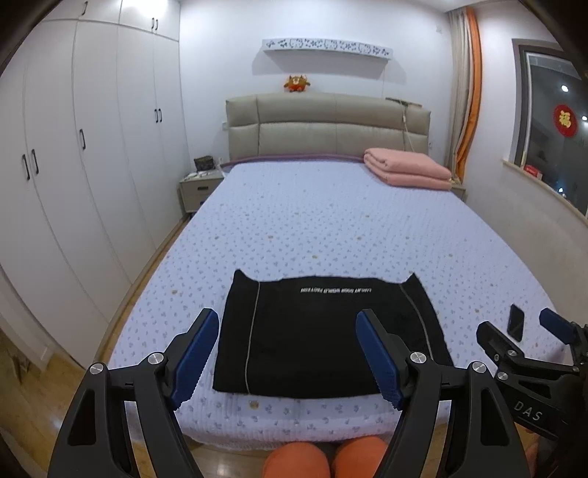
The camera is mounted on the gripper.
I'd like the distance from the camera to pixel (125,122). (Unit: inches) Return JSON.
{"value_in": 41.4}
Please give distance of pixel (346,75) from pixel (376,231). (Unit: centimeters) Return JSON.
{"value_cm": 166.8}
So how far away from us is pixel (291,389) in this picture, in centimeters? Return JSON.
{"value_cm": 39.5}
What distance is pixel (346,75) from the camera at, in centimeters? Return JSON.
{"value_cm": 157.9}
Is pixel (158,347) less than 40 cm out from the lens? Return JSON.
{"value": false}
